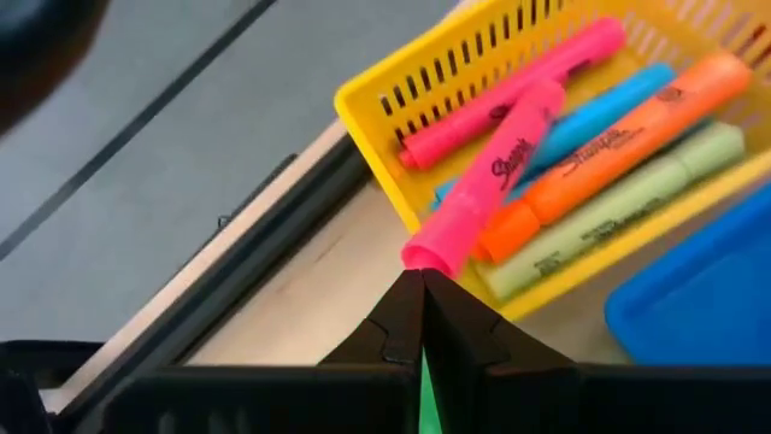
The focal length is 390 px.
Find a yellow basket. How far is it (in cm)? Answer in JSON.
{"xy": [453, 62], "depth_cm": 17.1}
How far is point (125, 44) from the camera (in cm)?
171.3
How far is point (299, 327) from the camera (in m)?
0.192
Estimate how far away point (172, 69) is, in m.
1.571
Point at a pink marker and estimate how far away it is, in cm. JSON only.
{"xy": [593, 46], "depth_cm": 17.6}
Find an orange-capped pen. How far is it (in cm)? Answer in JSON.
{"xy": [716, 78], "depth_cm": 14.4}
